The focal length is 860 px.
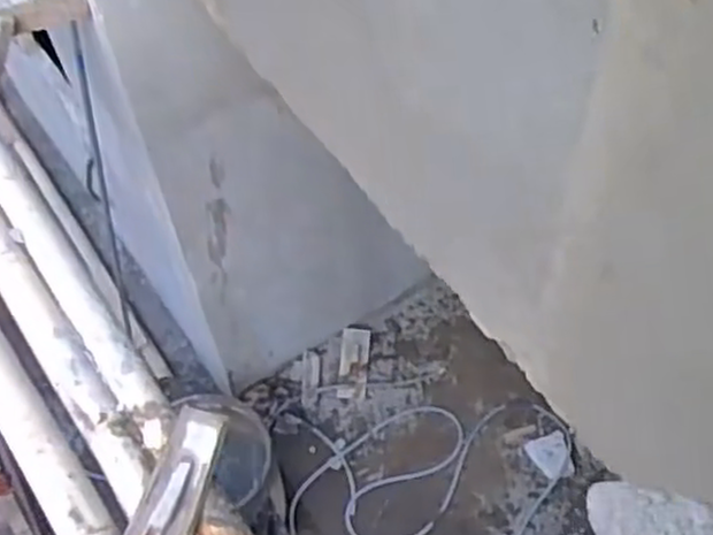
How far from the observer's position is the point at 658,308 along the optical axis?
32.44 inches

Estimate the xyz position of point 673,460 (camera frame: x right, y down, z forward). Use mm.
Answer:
(341, 208, 905)

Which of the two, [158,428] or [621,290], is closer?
[621,290]

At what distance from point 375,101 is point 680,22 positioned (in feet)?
1.689

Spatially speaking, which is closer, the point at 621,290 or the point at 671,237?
the point at 671,237

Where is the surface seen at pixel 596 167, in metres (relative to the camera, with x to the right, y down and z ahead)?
(0.221, -0.092, 0.792)

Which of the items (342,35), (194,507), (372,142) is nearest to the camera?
(342,35)

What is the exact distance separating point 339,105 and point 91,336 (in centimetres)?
74.0

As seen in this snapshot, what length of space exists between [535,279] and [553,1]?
1.214ft

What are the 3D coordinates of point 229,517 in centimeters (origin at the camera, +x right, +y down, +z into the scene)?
(-21.9, 43.0, 146.8)

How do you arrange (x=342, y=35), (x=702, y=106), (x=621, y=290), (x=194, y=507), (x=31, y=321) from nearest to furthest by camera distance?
(x=702, y=106) < (x=621, y=290) < (x=342, y=35) < (x=194, y=507) < (x=31, y=321)

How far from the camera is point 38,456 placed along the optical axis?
4.909 feet

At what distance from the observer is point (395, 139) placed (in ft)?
3.630

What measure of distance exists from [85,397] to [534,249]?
97.6cm

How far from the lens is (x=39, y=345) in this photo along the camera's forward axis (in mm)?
1630

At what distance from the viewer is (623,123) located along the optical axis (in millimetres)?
727

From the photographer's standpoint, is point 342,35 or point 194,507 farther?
point 194,507

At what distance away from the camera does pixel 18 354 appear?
1623mm

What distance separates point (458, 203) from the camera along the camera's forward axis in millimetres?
1069

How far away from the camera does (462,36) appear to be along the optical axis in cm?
84.6

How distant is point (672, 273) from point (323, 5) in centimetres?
54.5

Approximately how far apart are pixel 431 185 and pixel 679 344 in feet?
1.291

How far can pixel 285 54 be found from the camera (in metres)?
1.273
